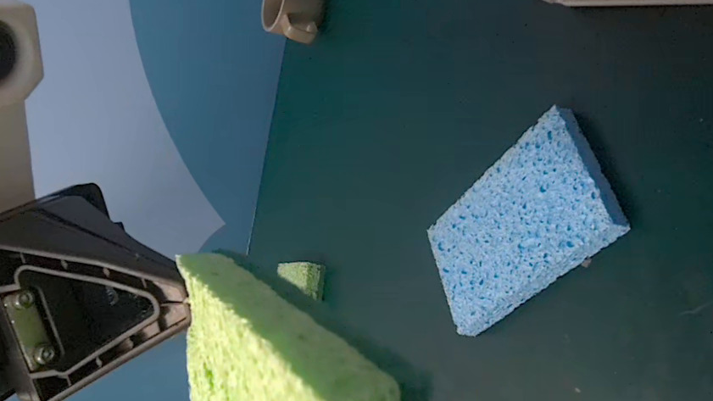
Q1. Suppose a robot labels objects in order along a horizontal pass, and the blue sponge at pixel (537, 218) gets a later label than the green sponge at pixel (266, 345). Did it start at the left or right?
(1) left
(2) right
A1. 1

Q2. If both were identical tools, which would look larger to this wrist camera, the green sponge at pixel (266, 345) or the blue sponge at pixel (537, 218)?
(1) the blue sponge
(2) the green sponge
A2. 2

Q3. Suppose the lens is sharp at the distance of the blue sponge at pixel (537, 218). Is the green sponge at pixel (266, 345) blurry from being in front of the focus or behind the focus?
(1) behind the focus
(2) in front of the focus
A3. 2

Q4. If this image had been mistakenly mirrored left-to-right, on which side of the green sponge at pixel (266, 345) would the blue sponge at pixel (537, 218) appear, right or left?
(1) right
(2) left
A4. 2

